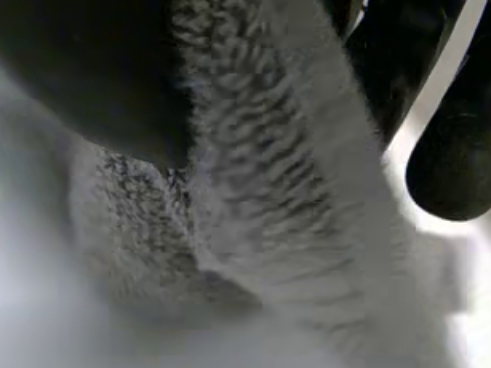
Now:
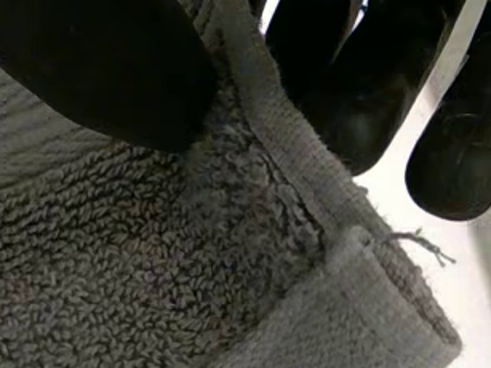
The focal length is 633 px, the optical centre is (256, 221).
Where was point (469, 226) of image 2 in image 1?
out of view
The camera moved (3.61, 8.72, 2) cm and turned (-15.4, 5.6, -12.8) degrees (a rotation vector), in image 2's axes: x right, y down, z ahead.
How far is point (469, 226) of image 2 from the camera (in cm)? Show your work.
In image 1: out of view, so can't triangulate
Depth ≈ 55.8 cm
